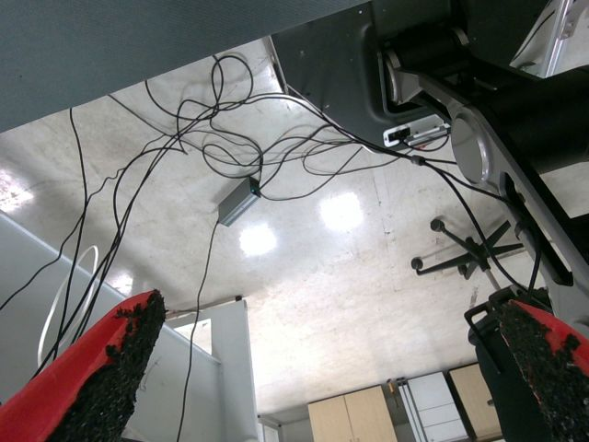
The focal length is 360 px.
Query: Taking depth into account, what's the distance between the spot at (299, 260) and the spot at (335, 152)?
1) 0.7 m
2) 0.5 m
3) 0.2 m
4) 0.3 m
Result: 1
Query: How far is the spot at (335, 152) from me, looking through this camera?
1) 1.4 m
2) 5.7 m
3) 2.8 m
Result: 1
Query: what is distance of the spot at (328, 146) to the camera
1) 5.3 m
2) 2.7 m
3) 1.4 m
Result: 3
